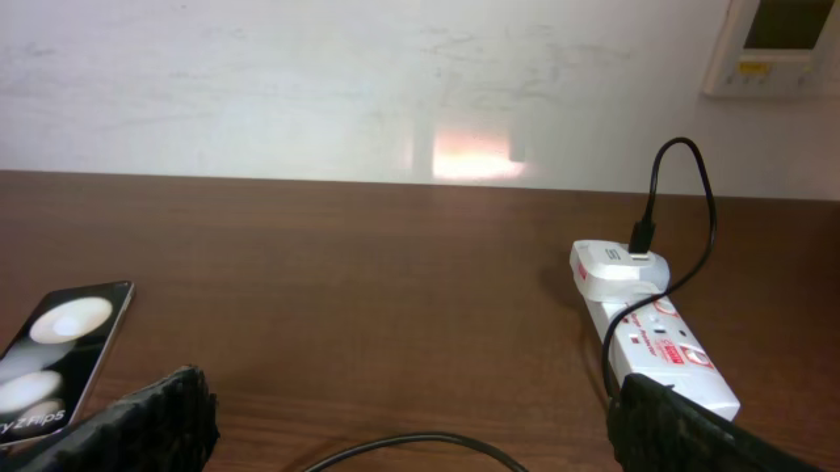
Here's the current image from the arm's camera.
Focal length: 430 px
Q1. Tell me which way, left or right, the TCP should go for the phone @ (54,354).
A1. left

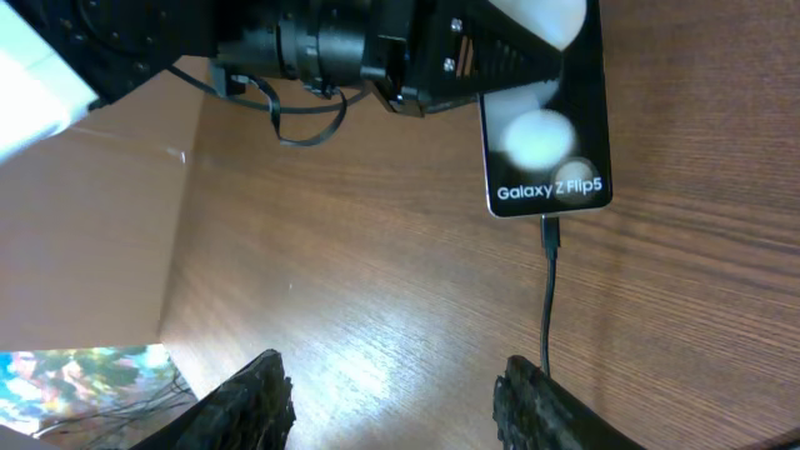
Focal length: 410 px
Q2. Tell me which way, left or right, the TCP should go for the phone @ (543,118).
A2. right

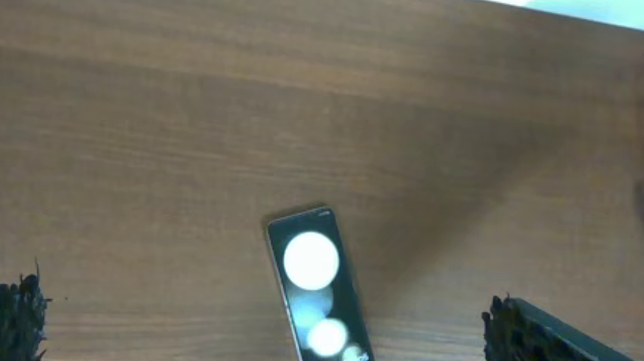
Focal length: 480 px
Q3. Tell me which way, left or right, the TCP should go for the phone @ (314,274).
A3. right

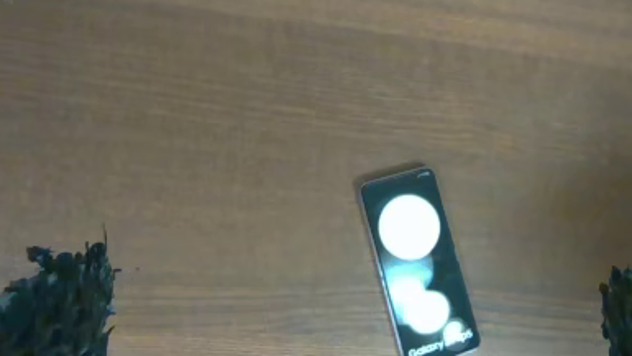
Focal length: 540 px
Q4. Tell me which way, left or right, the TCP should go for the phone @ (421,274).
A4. right

